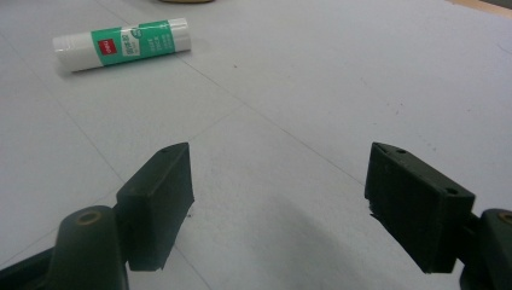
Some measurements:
Q: Please check if the glue stick at pixel <104, 47>'s width goes beyond 4 centimetres. Write 1 for yes and 0 for no.
A: 0
Q: Give me a length estimate for the glue stick at pixel <104, 47>.
A: 9.6 centimetres.
